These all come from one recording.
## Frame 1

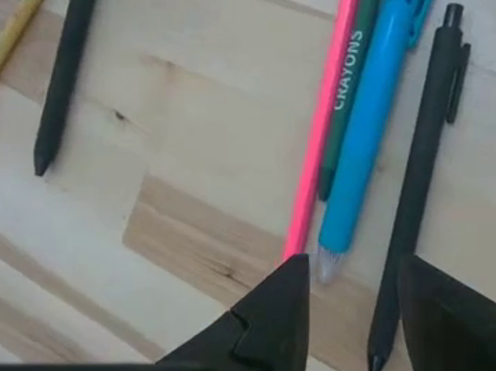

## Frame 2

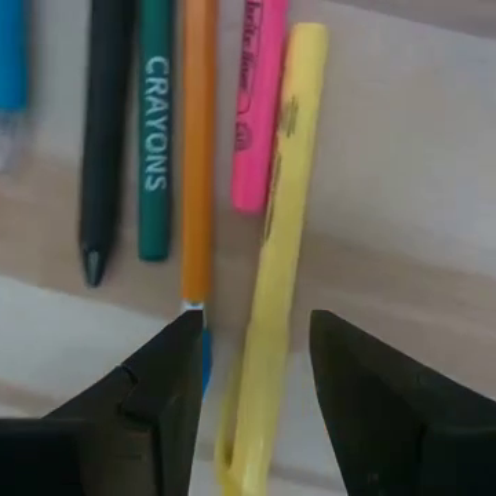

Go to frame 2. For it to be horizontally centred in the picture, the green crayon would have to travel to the right.
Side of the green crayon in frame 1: right.
